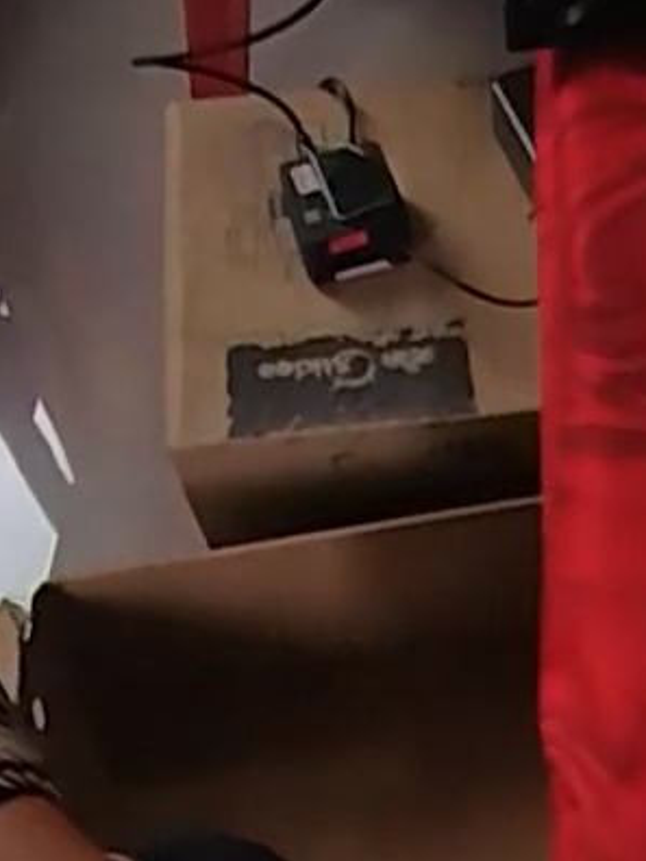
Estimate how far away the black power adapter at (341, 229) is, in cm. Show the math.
Edge pixels: (325, 148), (361, 270)
Actual size ≈ 8.1 cm
Size in the image = √((361 - 325)² + (270 - 148)²) = 127 px
Focal length ≈ 1390 px
Distance from the camera = focal length · actual size / size in the image = 1390 · 8.1 / 127 = 88.7 cm
